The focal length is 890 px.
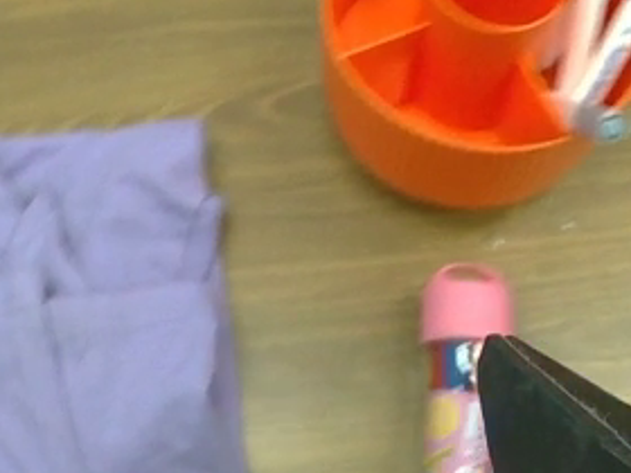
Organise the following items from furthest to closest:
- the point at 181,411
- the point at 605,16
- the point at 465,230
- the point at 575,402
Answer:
1. the point at 465,230
2. the point at 605,16
3. the point at 181,411
4. the point at 575,402

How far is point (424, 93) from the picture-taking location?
0.437 meters

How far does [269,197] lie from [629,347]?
0.197 meters

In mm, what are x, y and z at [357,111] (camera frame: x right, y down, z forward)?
(18, -56, 401)

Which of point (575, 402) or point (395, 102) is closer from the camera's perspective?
point (575, 402)

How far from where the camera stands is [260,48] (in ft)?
1.634

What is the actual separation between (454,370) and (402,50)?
14.6 centimetres

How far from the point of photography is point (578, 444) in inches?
4.14

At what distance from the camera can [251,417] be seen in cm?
43.0

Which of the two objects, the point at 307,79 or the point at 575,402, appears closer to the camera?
the point at 575,402

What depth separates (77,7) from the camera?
0.506m

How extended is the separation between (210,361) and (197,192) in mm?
91

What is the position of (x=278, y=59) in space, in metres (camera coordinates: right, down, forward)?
(-0.021, -0.099, 0.496)

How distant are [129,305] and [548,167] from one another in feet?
0.654

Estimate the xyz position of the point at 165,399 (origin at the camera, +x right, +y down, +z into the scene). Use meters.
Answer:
(-0.065, 0.071, 0.381)

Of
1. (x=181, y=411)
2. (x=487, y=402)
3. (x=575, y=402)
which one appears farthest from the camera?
(x=181, y=411)

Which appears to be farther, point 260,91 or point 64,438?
point 260,91

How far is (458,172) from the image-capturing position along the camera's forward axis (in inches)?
15.67

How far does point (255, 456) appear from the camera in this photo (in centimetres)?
42.4

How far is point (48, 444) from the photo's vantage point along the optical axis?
383 mm

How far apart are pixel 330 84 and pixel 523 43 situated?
0.308 ft

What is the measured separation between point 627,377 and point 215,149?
0.241 metres

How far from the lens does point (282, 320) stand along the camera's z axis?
0.446 meters
